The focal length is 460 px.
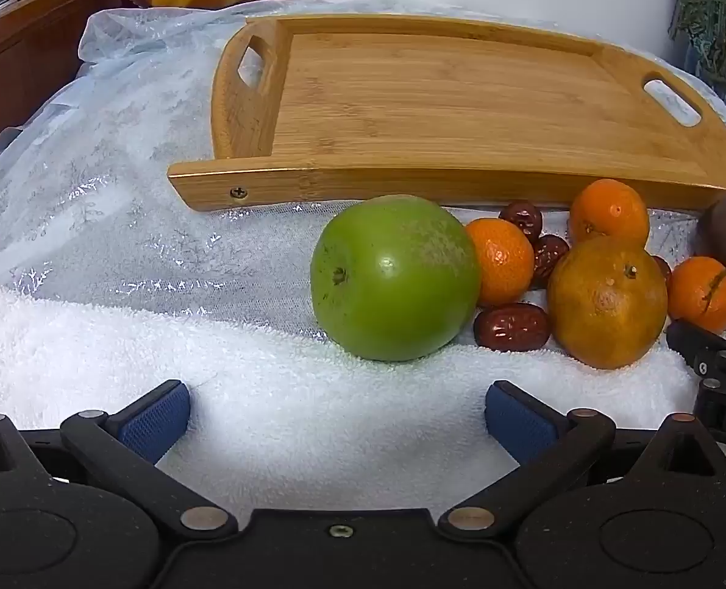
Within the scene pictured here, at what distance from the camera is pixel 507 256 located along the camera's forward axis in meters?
0.167

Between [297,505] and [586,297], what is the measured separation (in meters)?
0.122

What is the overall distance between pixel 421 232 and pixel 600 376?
0.307ft

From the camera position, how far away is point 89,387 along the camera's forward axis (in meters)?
0.142

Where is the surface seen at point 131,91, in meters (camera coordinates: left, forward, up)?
(0.188, 0.310, 0.165)

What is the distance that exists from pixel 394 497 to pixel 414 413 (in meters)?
0.029

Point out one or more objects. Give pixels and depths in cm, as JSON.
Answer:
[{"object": "white towel", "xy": [38, 344], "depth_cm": 15.0}]

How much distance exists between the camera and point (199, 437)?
13.5 cm

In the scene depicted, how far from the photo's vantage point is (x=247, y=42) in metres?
0.271

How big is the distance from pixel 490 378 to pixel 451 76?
0.239 m

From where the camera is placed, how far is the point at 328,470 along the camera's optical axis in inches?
5.24

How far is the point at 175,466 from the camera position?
0.420 feet

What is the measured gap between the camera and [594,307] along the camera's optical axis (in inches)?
5.93

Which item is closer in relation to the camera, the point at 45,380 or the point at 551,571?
the point at 551,571

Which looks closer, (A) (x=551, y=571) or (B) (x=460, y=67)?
(A) (x=551, y=571)

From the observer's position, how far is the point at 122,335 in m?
0.158

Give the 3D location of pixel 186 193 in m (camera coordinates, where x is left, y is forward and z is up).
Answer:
(0.081, 0.195, 0.046)

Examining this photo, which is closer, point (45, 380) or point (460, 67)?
point (45, 380)
